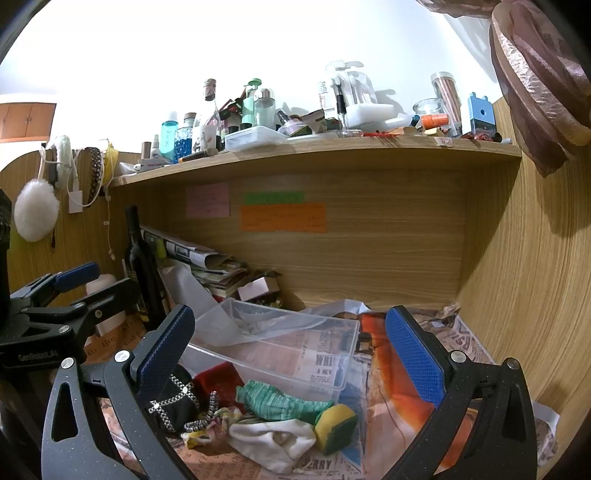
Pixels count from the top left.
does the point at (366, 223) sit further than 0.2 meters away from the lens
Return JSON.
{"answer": true}
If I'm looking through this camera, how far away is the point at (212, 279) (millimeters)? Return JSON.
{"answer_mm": 454}
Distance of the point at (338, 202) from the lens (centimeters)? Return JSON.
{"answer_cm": 46.6}
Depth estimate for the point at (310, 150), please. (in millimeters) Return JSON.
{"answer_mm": 254}
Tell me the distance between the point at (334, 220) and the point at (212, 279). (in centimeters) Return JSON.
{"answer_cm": 28.5}
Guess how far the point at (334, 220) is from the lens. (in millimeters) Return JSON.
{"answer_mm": 477}
